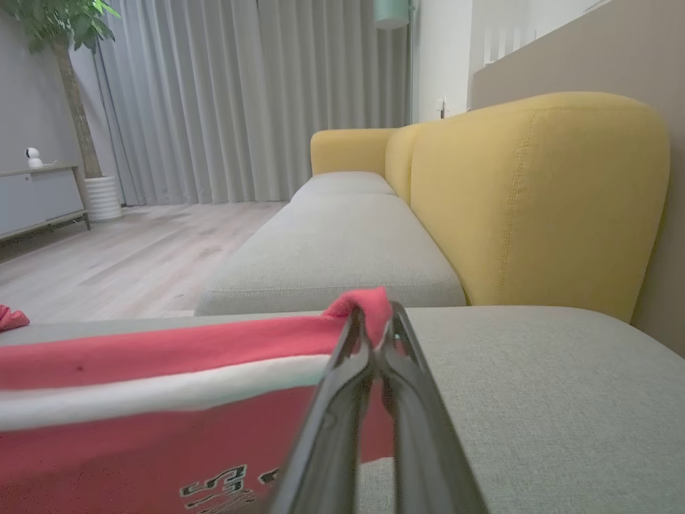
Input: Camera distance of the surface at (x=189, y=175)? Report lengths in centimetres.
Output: 392.8 cm or so.
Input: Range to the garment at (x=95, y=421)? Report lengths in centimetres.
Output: 10.3 cm or so.
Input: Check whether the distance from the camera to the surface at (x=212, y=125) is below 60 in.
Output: No
